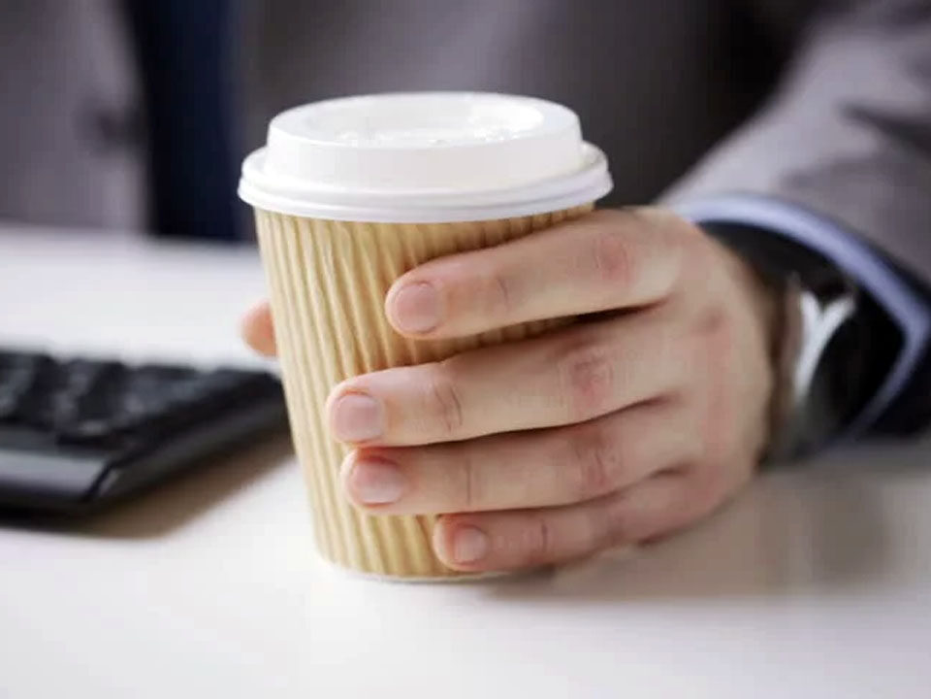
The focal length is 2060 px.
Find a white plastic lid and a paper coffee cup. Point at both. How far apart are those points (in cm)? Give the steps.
White plastic lid: at (423, 159), depth ≈ 47.5 cm
Paper coffee cup: at (379, 232), depth ≈ 47.8 cm
Offset in the image plane ≈ 1.9 cm
Depth offset = 47.8 - 47.5 = 0.3 cm
Straight-line distance = sqrt(offset in the image plane^2 + depth offset^2) = sqrt(1.9^2 + 0.3^2) = 1.9 cm
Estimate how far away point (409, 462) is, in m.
0.499
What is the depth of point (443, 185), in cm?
47.5
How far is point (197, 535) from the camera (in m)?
0.544
